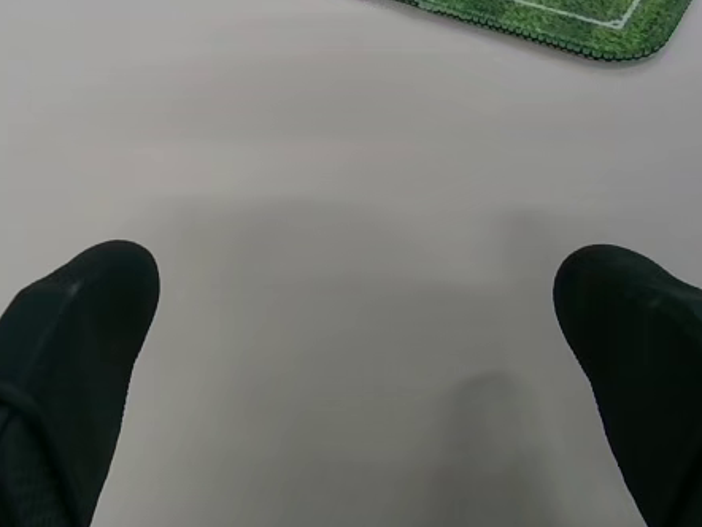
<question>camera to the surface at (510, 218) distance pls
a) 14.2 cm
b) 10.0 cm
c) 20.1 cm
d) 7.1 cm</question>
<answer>a</answer>
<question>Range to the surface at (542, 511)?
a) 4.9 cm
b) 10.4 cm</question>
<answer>b</answer>
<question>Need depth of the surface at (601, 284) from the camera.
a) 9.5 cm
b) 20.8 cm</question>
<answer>a</answer>
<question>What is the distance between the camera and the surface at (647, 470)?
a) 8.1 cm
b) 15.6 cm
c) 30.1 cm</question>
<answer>a</answer>
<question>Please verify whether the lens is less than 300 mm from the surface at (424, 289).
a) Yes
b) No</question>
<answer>a</answer>
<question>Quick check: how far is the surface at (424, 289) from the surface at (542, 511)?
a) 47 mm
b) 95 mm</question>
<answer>a</answer>
